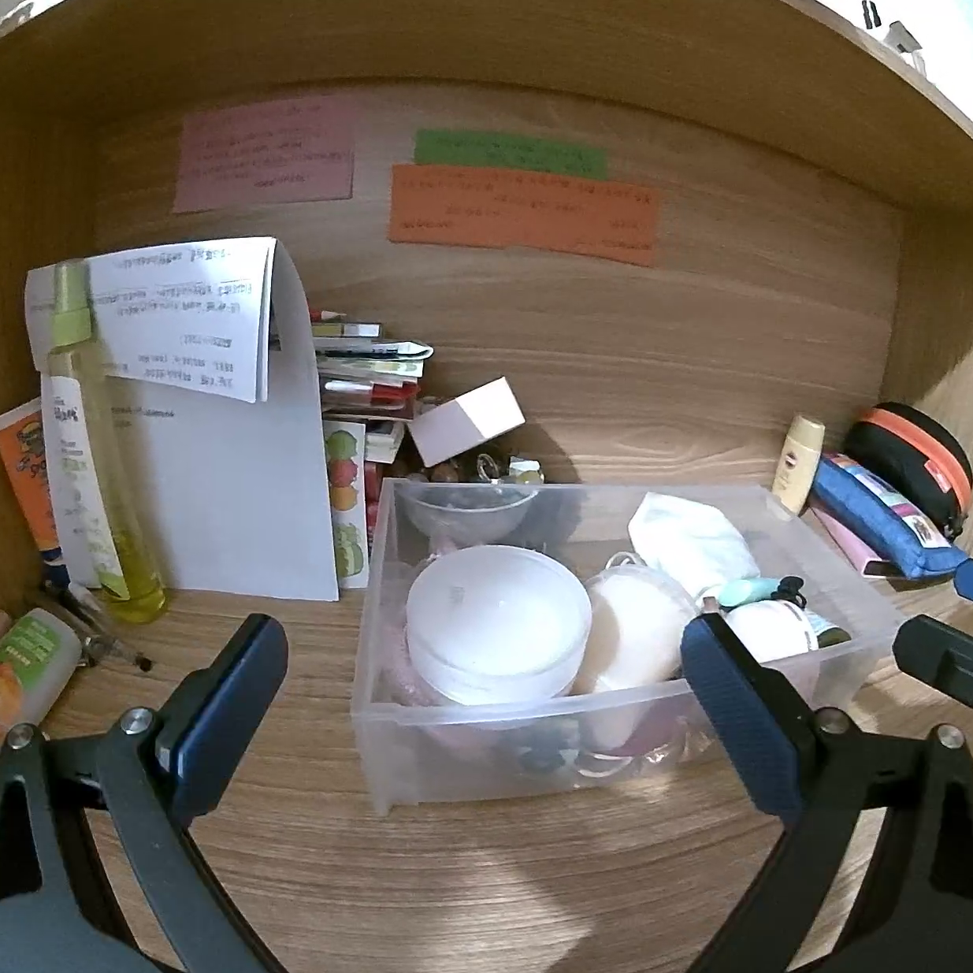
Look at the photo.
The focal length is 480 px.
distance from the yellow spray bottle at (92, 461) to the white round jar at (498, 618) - 22.1 cm.
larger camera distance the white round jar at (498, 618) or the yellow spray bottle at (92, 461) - The yellow spray bottle.
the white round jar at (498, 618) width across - 6.2 cm.
